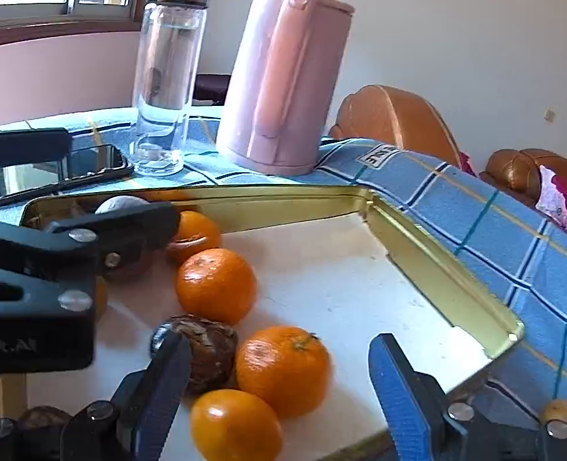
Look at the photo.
What distance is the spot at pixel (402, 298) from the camera at? A rough figure will do. Reply in plain English.
The distance between the camera and the spot at pixel (402, 298) comes out to 26 cm.
Say the depth of the spot at pixel (251, 34). A rough figure will do. Reply in plain English.
Measured from the camera, the spot at pixel (251, 34) is 38 cm away.
Please report the distance between the lens and the spot at pixel (489, 30). A rough figure will do. Reply in plain English.
Judging by eye, the spot at pixel (489, 30) is 193 cm from the camera.
Estimate, in the real 3D scene, the distance from the spot at pixel (251, 34) to the spot at pixel (402, 298). A rough figure will do. Reply in plain English.
The spot at pixel (251, 34) and the spot at pixel (402, 298) sit about 33 cm from each other.
Order the spot at pixel (524, 85) and the spot at pixel (45, 31) by distance to the camera: which is closest? Reply in plain English.
Of the spot at pixel (45, 31) and the spot at pixel (524, 85), the one nearer the lens is the spot at pixel (45, 31).
Between the spot at pixel (415, 279) and the spot at pixel (324, 411), which is nearer the lens? Reply in plain English.
Of the spot at pixel (324, 411) and the spot at pixel (415, 279), the one in front from the camera's view is the spot at pixel (324, 411).
